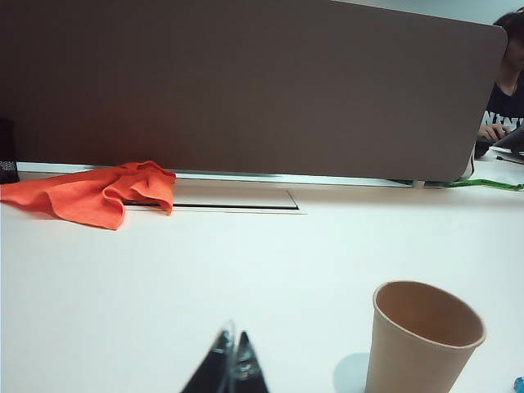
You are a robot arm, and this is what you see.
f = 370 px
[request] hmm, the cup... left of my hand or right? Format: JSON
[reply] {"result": "right"}
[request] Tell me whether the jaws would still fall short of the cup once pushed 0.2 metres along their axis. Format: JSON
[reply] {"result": false}
